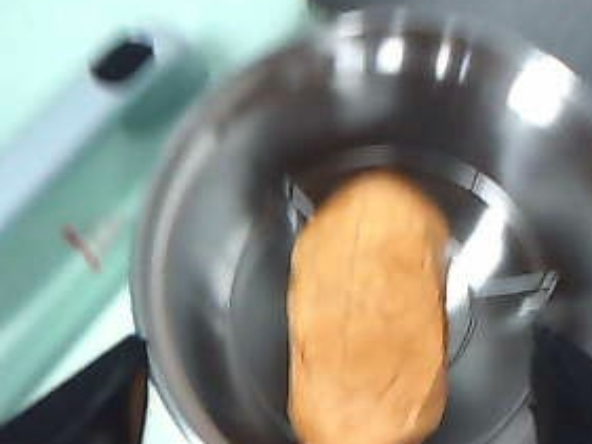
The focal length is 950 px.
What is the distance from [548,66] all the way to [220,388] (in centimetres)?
13.9

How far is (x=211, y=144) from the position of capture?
11.55 inches

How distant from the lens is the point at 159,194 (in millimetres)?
282

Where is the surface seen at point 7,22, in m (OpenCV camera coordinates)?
(-0.112, -0.078, 0.370)

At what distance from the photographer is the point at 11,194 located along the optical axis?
0.995ft

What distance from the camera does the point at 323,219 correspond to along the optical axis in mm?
293

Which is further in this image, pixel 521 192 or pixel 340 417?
pixel 521 192

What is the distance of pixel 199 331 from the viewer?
0.952 feet

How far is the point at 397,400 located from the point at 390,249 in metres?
0.043

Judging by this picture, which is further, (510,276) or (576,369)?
(510,276)

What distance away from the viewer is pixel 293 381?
280 millimetres

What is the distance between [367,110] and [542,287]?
85 millimetres

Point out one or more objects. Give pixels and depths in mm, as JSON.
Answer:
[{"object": "orange-brown potato", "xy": [369, 323], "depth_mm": 275}]

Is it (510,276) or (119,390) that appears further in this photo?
(510,276)

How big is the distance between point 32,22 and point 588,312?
0.232 m

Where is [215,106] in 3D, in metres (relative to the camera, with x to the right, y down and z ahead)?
(-0.025, -0.036, 0.293)

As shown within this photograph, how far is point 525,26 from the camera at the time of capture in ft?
1.524

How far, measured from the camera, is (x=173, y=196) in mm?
286
